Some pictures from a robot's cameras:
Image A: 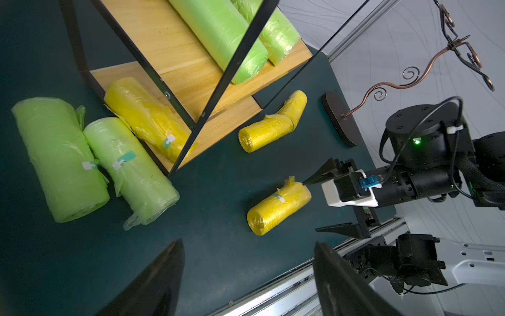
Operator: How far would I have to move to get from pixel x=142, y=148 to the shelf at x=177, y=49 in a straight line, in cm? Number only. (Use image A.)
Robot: 14.3
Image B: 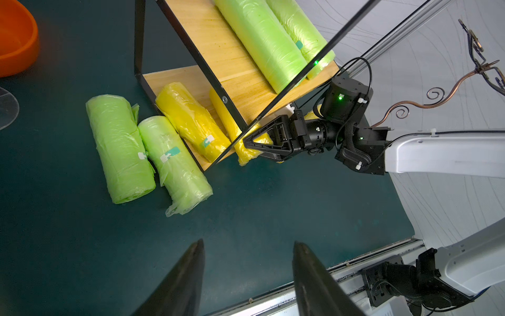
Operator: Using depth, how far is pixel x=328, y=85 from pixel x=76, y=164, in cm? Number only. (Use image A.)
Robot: 79.5
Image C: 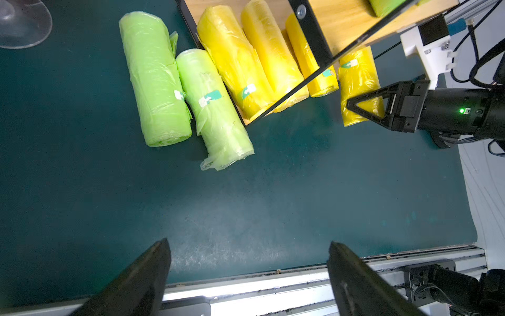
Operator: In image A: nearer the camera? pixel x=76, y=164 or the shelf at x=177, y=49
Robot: shelf at x=177, y=49
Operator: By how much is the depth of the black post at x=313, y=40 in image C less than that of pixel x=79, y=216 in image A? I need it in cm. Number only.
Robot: 9.0
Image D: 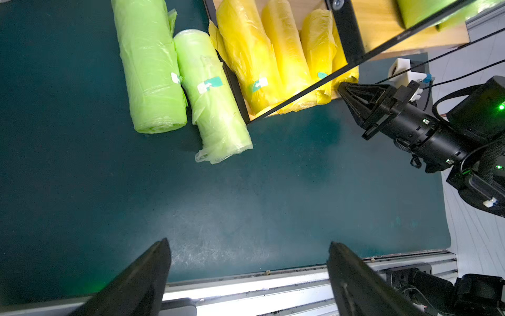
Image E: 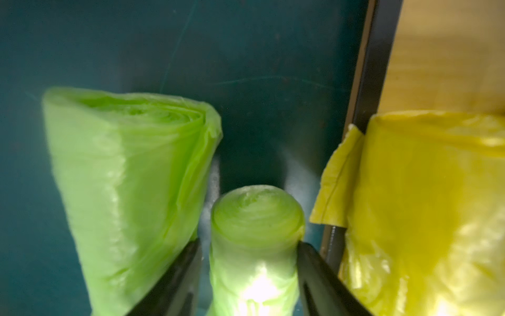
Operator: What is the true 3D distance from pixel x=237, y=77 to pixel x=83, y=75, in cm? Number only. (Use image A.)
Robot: 26.2
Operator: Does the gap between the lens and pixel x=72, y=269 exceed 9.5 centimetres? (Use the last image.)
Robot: Yes.
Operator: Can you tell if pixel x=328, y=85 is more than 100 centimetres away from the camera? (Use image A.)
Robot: No.
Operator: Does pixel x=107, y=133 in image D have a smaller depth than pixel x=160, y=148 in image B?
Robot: Yes.
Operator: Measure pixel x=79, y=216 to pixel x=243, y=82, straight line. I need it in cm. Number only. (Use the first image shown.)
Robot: 24.0
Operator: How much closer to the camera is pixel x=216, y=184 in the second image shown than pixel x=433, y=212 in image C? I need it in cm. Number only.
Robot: 12.1
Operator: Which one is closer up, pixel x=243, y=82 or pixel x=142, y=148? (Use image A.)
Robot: pixel x=243, y=82
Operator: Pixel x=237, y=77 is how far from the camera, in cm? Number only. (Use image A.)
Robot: 17.7
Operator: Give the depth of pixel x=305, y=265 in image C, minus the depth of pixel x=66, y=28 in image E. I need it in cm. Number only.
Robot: 19.7
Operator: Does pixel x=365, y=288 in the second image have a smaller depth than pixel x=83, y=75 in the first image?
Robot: No.
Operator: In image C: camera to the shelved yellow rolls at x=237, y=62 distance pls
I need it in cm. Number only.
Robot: 22.1
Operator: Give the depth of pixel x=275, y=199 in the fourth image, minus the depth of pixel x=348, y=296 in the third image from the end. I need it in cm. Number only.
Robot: 19.6
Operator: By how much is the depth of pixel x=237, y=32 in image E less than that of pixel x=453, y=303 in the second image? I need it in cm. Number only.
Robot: 23.9
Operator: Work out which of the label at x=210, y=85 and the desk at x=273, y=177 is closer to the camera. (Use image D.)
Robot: label
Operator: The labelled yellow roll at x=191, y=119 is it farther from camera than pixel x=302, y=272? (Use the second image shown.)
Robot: Yes.
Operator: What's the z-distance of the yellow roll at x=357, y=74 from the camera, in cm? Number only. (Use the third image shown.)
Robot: 29.3
